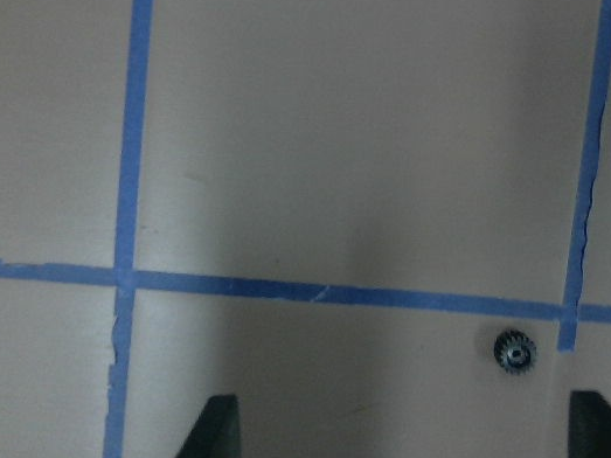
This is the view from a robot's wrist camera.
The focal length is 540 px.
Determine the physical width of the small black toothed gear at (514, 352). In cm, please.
approx. 2.6 centimeters
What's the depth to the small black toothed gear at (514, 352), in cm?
approx. 30.2 centimeters
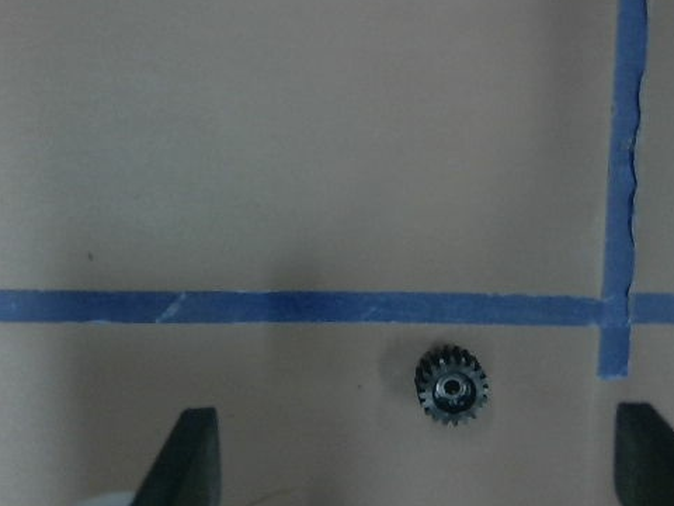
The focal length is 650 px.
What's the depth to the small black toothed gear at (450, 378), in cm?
approx. 17.9 centimeters
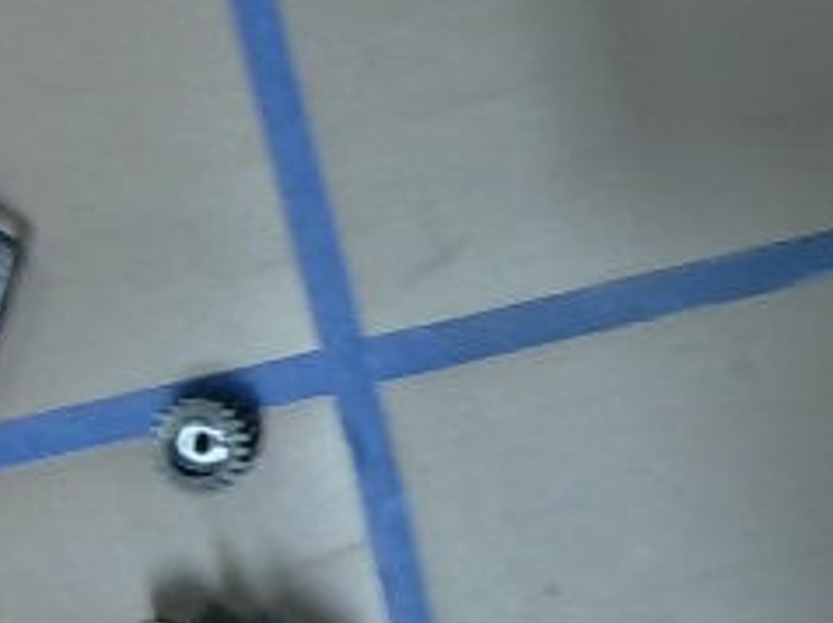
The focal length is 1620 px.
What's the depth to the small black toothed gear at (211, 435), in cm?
approx. 34.6 centimeters
